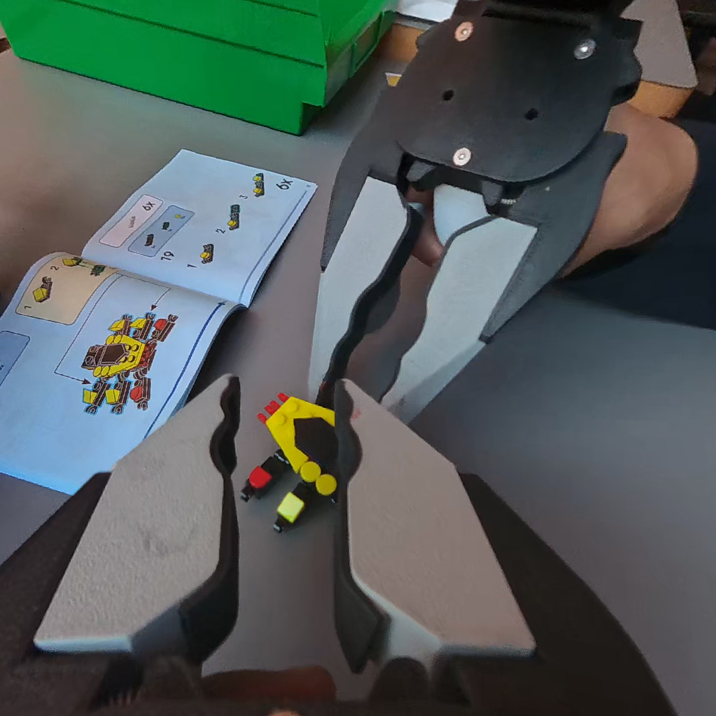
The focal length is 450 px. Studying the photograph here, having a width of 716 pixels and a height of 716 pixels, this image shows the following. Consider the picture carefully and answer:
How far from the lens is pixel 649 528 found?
20.9 cm

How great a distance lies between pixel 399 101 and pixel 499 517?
162 millimetres

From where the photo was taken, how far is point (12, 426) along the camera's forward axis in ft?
0.55

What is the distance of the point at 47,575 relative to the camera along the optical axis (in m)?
0.06

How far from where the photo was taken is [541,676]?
0.191ft

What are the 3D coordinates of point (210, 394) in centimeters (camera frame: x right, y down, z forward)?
(-4.0, 1.0, 11.5)

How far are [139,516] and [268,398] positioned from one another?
14.0 centimetres

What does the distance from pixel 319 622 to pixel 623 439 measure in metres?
0.17

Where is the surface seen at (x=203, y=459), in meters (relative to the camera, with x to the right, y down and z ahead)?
(-0.034, 0.022, 0.090)

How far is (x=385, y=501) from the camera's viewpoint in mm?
85

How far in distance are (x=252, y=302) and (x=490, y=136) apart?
0.14m

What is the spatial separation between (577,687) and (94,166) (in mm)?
372

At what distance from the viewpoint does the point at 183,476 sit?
0.09m

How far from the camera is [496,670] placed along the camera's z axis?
5.8 cm

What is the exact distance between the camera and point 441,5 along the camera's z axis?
48.7 cm

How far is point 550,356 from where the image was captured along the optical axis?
269 millimetres

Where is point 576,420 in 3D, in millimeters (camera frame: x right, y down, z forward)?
(104, 35, 242)
